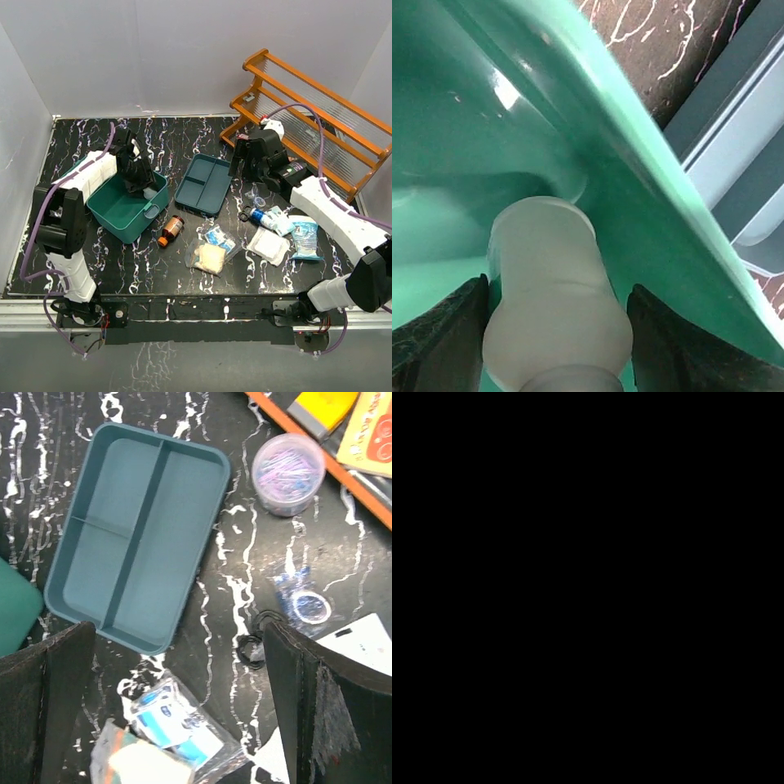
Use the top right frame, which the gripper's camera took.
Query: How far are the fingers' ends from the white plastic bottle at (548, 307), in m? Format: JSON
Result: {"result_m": 0.037}
